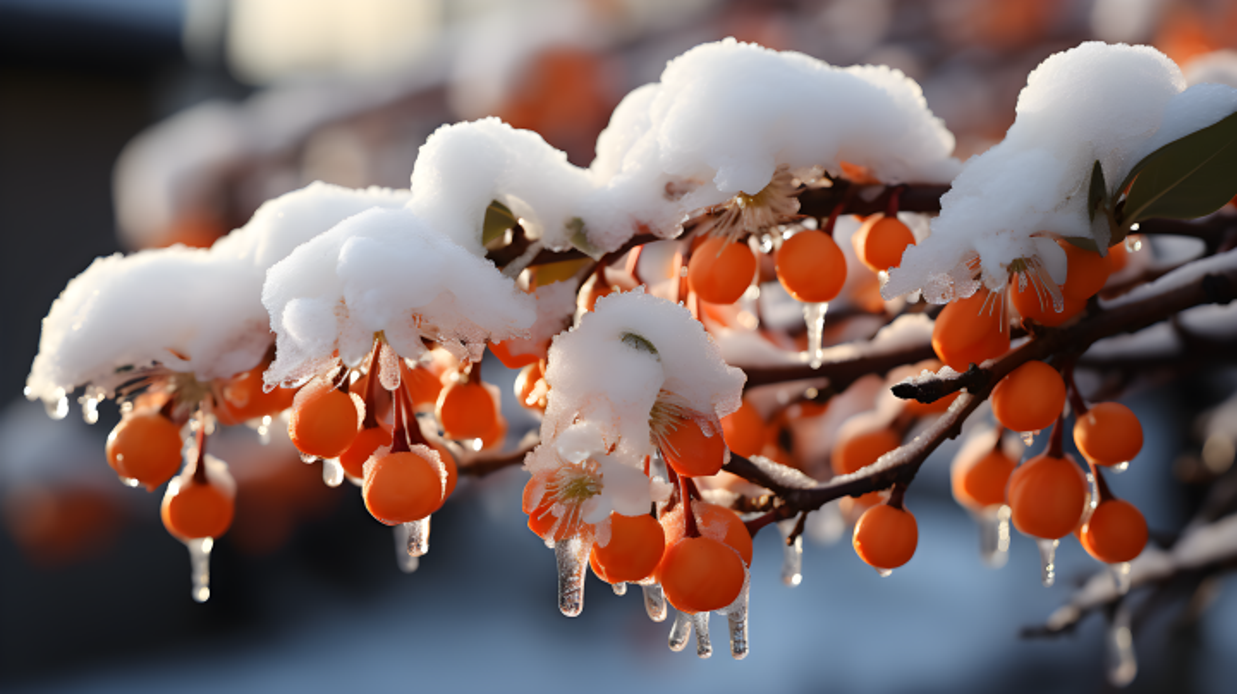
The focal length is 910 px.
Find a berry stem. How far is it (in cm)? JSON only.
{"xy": [201, 445], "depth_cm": 11.0}
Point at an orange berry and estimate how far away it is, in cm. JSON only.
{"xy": [712, 528], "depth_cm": 9.5}
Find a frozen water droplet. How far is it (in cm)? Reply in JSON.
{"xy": [571, 576], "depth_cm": 9.2}
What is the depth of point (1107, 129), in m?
0.093
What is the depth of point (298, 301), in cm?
8.3
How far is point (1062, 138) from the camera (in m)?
0.093
